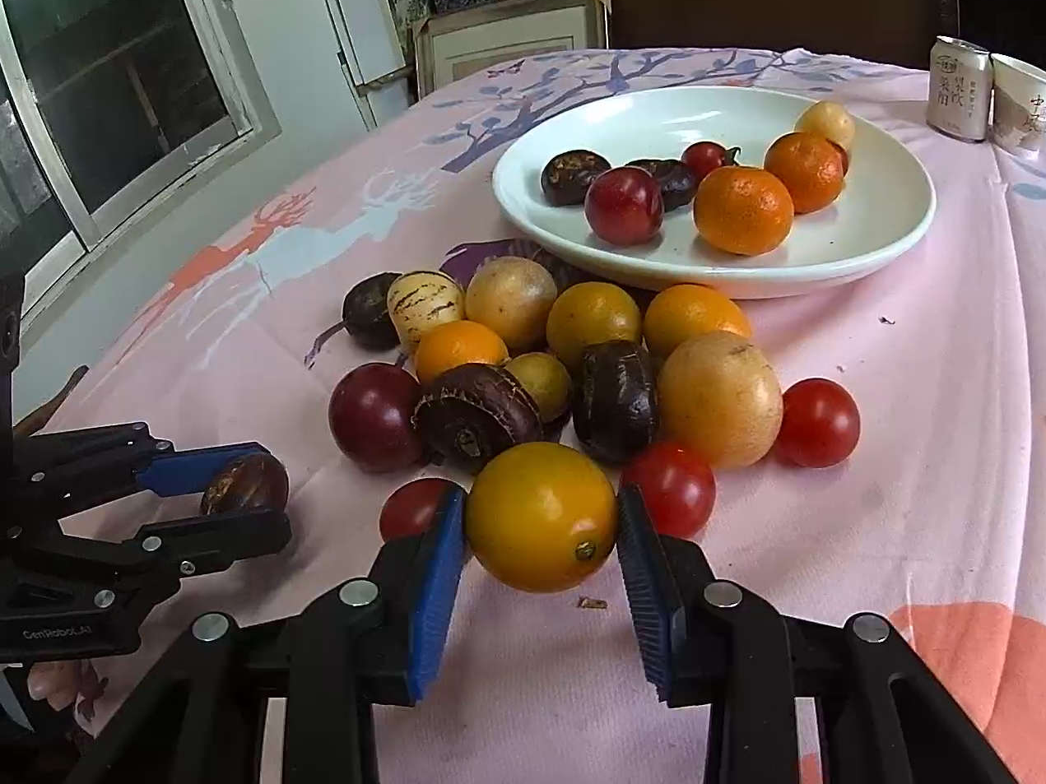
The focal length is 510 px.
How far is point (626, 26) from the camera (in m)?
1.065
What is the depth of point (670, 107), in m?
0.343
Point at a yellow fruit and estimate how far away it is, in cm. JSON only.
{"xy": [540, 516], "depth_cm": 10.8}
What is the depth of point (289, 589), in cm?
15.7
